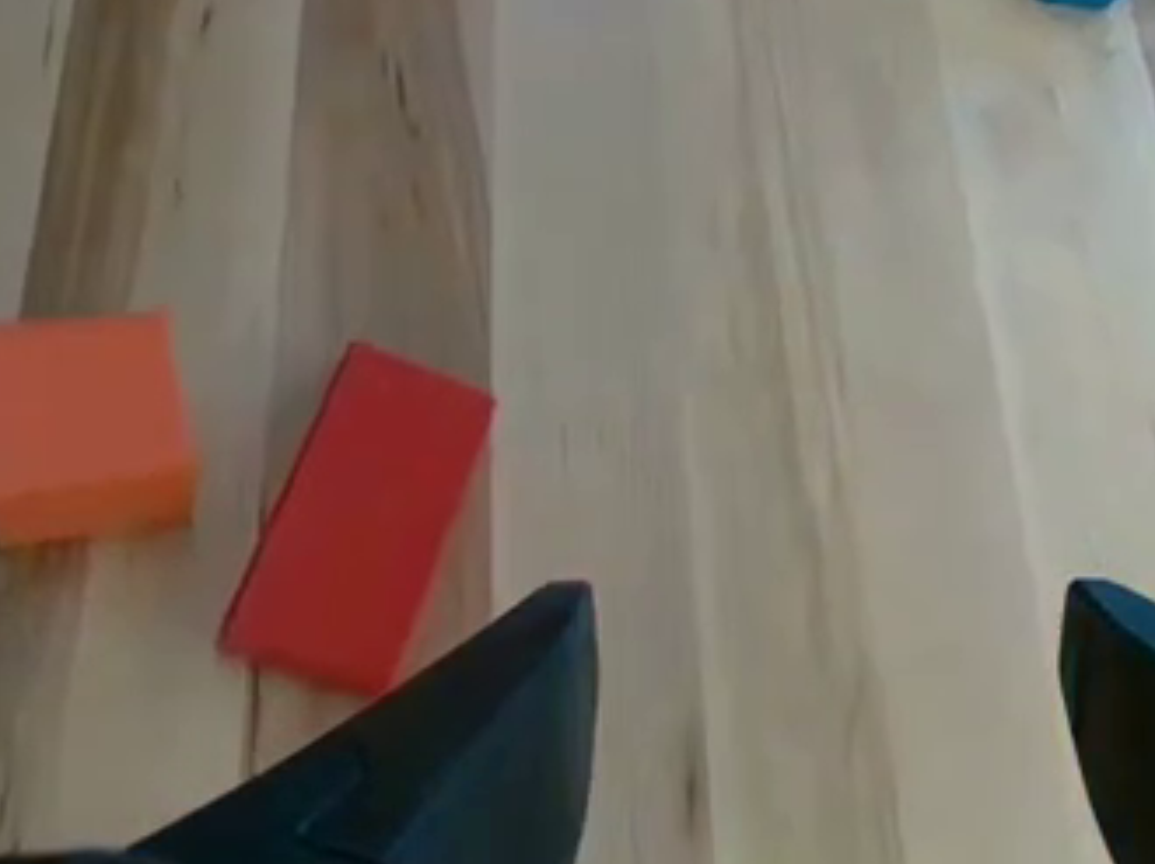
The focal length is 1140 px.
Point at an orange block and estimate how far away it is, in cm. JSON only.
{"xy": [71, 397], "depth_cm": 17.9}
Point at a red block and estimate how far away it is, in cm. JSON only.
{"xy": [330, 603], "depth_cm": 19.8}
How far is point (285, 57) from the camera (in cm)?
24.9
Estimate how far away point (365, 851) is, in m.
0.06
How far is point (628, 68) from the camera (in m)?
0.29
